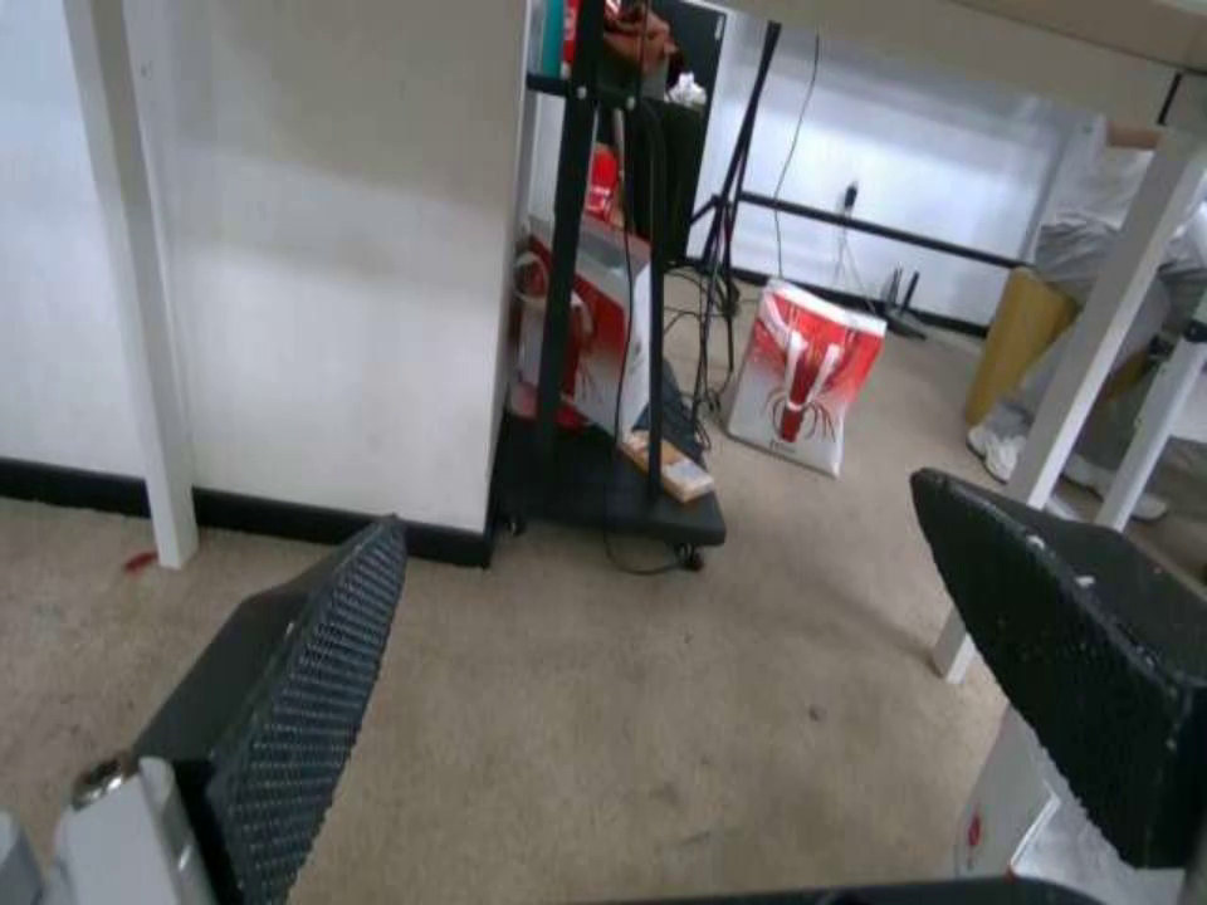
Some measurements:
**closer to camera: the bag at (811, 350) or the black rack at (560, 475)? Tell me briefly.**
The black rack.

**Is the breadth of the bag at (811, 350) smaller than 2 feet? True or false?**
true

